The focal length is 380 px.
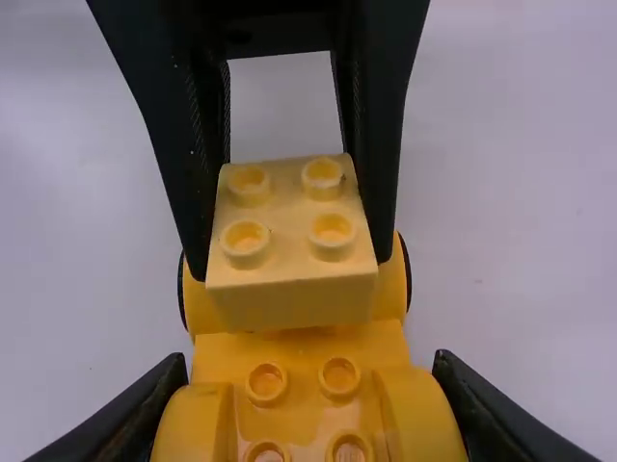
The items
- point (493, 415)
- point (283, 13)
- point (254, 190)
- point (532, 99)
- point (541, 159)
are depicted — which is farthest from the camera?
point (532, 99)

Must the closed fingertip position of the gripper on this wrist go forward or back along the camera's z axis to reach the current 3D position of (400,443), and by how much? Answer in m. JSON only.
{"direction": "back", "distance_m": 0.027}

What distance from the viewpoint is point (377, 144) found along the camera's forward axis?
7.5cm

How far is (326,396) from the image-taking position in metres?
0.085

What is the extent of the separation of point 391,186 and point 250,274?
3.4cm

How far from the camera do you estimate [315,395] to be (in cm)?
8.5

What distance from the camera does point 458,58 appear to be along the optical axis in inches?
8.97

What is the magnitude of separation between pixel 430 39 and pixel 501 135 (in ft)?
0.348

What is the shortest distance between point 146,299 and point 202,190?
0.064m

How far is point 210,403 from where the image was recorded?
7.5 centimetres

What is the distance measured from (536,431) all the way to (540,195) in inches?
4.65

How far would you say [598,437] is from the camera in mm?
94

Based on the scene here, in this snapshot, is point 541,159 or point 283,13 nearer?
point 283,13

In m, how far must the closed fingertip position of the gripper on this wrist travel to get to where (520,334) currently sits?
0.065

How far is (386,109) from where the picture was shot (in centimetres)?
7.4

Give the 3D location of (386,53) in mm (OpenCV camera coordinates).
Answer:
(14, -35, 71)

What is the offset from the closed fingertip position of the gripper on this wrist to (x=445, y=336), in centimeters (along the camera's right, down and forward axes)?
(4.0, -0.5, 1.8)

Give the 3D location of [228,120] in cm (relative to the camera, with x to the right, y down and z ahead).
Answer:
(-2.6, -3.8, 12.3)

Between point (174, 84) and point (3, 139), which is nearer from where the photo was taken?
point (174, 84)

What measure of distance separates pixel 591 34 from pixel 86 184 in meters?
0.313

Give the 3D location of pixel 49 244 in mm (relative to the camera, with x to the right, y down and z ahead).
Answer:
(-96, 3, 138)

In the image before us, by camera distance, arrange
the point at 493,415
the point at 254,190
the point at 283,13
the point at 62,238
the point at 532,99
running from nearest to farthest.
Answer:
the point at 493,415, the point at 254,190, the point at 283,13, the point at 62,238, the point at 532,99

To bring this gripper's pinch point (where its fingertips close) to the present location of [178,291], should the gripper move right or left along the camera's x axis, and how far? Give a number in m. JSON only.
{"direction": "left", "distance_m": 0.036}

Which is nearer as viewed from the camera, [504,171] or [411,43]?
[411,43]

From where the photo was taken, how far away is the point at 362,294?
0.079m

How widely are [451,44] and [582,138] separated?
107 mm

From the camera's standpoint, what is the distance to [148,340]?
113mm
